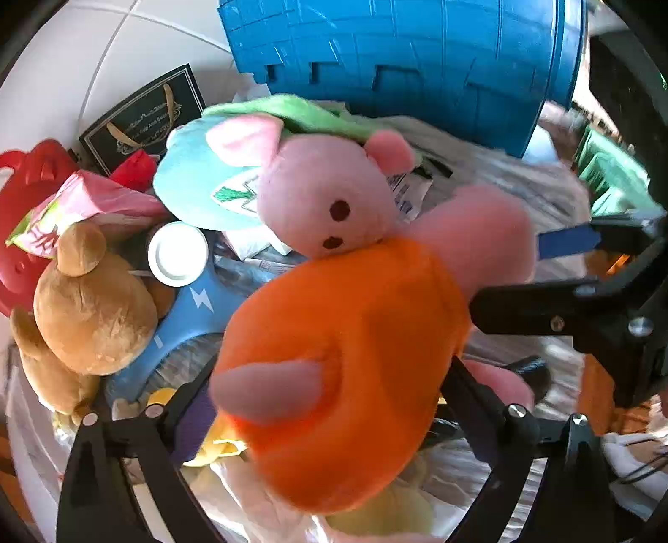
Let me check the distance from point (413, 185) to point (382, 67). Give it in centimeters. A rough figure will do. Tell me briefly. Just about 18 centimeters.
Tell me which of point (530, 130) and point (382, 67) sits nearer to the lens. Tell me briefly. Point (530, 130), I think.
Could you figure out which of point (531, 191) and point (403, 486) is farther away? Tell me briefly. Point (531, 191) is further away.
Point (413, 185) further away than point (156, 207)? Yes
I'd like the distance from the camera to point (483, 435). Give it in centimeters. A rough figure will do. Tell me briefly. Roughly 6 centimeters.
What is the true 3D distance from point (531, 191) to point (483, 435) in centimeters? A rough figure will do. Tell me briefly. 29 centimeters or so.
